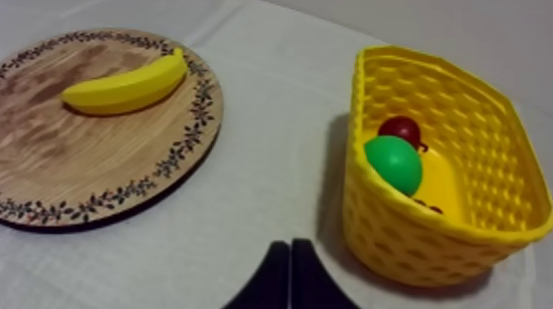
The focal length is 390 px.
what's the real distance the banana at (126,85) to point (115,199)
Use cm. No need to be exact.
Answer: 12 cm.
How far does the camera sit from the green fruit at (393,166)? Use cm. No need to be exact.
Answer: 32 cm.
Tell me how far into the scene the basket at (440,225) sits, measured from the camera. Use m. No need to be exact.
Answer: 0.22 m.
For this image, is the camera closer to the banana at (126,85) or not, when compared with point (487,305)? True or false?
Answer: False.
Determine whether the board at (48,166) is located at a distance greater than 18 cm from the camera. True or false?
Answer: True.
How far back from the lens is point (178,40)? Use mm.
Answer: 487 mm.
